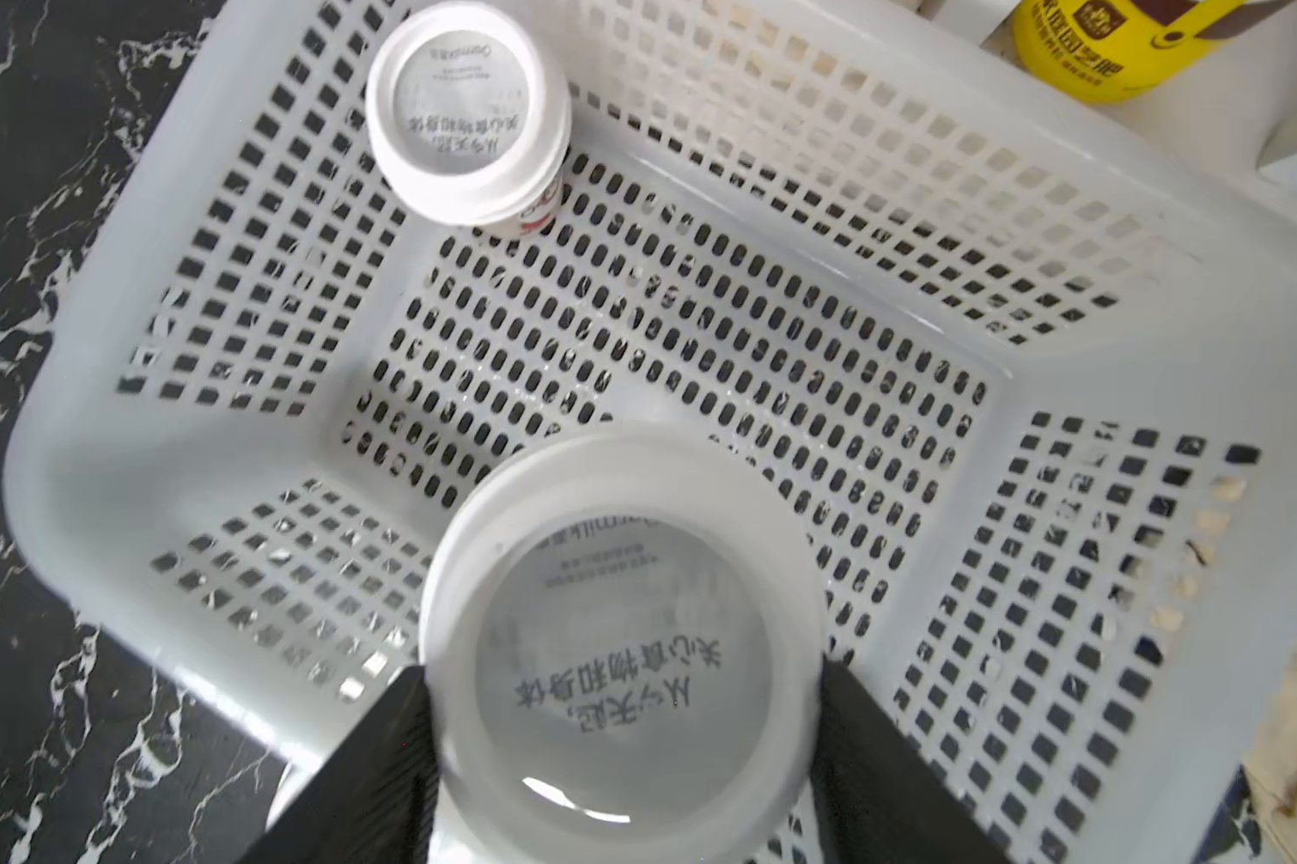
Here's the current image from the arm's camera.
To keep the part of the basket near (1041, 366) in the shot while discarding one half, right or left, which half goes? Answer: left
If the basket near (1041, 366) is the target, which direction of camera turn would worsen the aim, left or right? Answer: left
